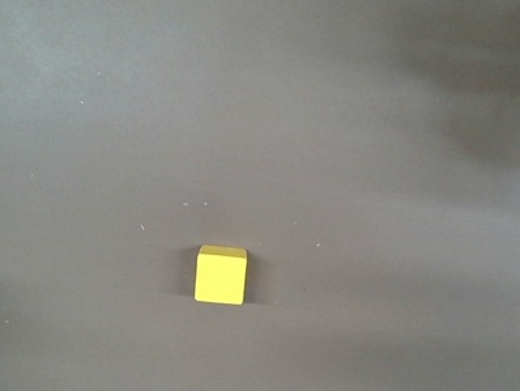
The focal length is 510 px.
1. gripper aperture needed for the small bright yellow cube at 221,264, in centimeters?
5.0 cm
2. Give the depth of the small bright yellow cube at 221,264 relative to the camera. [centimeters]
51.9 cm
